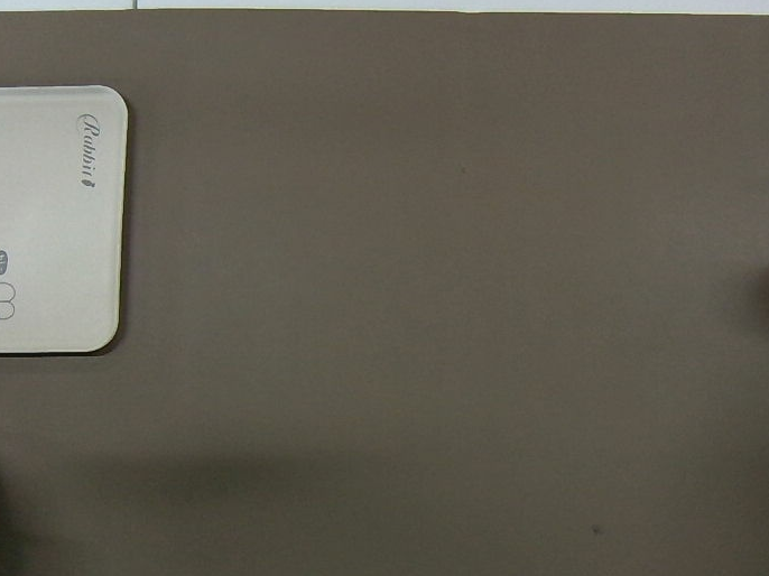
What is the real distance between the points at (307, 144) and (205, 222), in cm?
14.7
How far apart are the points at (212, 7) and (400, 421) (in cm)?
53.3
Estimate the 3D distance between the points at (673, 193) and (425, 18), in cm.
35.3
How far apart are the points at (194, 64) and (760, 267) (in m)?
0.692
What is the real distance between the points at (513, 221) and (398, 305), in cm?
16.3
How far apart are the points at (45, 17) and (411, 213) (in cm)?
49.1
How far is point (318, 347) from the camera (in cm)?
85.4
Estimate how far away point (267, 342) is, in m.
0.855
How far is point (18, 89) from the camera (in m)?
0.883
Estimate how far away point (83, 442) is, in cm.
84.1
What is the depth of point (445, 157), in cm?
88.2
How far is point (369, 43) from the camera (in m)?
0.892
